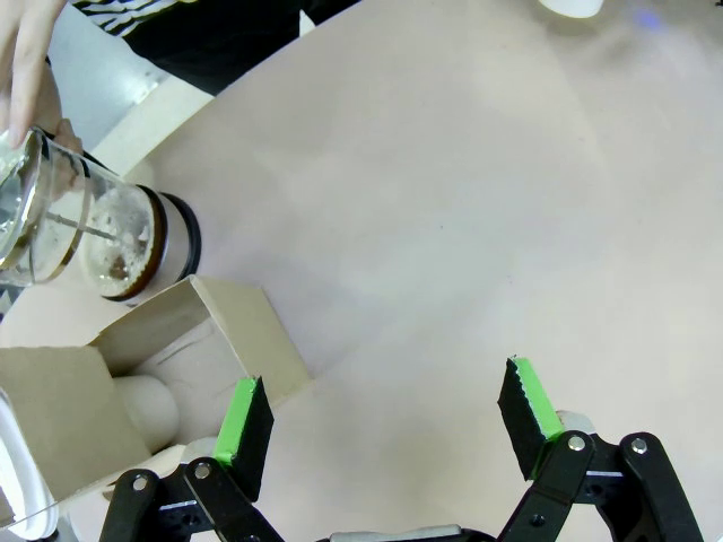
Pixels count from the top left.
Prompt: Is distance camera to the brownish drink @ (123, 261) smaller than 0.2 meters?
A. Yes B. No
Response: B. No

Prompt: What's the distance from my viewpoint to the surface at (238, 497)?
A. 0.08 meters B. 0.14 meters
Response: A. 0.08 meters

Prompt: So how far away from us is the surface at (501, 35) in this picture?
A. 0.30 meters B. 0.57 meters
Response: A. 0.30 meters

Prompt: The surface at (277, 508) closer than 0.19 meters to the lens?
A. Yes B. No
Response: B. No

Prompt: If you measured straight from the brownish drink @ (123, 261) to the surface at (277, 508) with a ruler, what would you get?
A. 0.22 meters B. 0.06 meters C. 0.11 meters
Response: A. 0.22 meters

Prompt: Using depth, how far is the surface at (89, 223) from the surface at (238, 497)?
A. 0.19 meters B. 0.41 meters
Response: A. 0.19 meters

